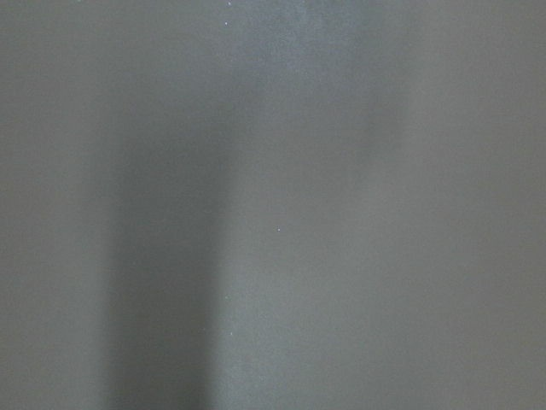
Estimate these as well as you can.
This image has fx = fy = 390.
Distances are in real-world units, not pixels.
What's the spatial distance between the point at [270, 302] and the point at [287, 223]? Roughly 7.3 centimetres.
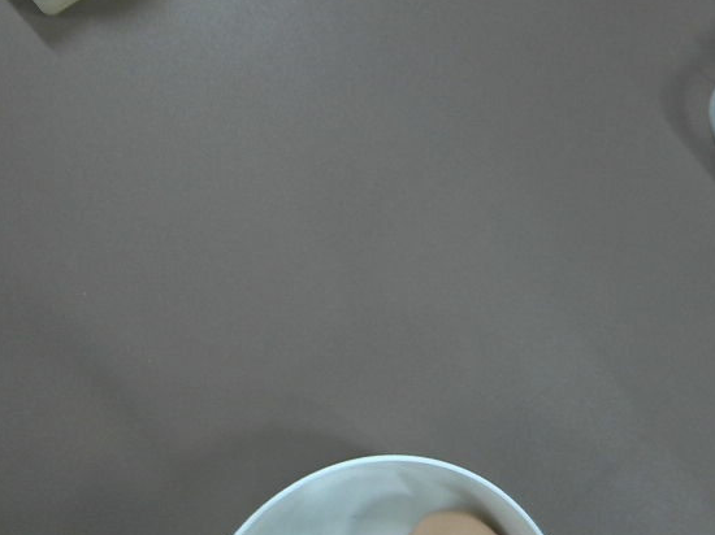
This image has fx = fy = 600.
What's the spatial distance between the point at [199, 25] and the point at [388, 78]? Roughly 7.7 centimetres.
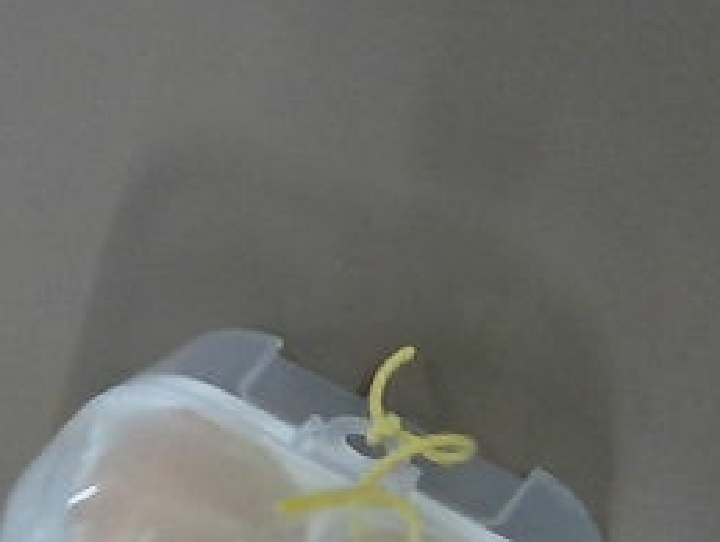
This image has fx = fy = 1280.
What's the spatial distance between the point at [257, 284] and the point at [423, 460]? Roughly 4.8 centimetres.
